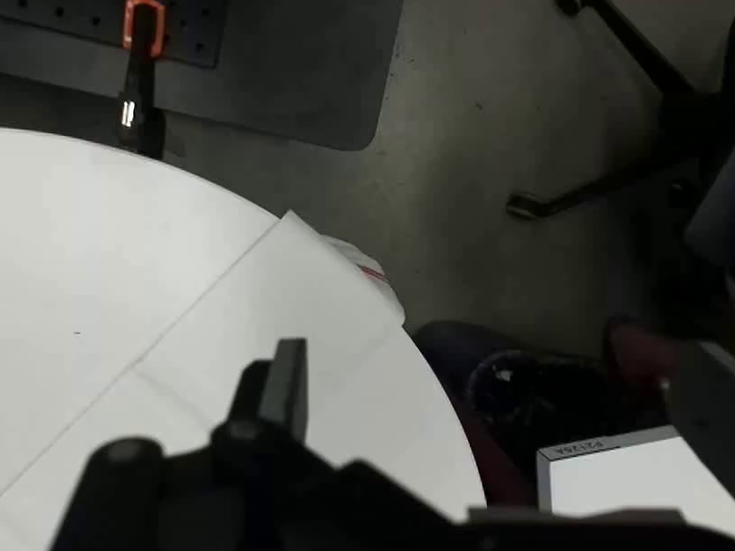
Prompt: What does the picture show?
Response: It shows a curved white tabletop seen from above, with a white sheet on it, a grey floor beyond and dark gripper parts in the foreground.

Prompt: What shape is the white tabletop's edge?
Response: Curved, like part of a circle

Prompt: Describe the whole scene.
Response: A white surface with a curved edge fills the left side, with a white sheet lying on it and reaching its edge. Dark, blurry gripper parts are at the bottom, and a dark panel with a black and orange object is at the top left. On the right are a grey floor, the black legs of a wheeled chair and a bright white panel with a grey frame.

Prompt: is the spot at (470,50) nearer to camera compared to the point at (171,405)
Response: nope

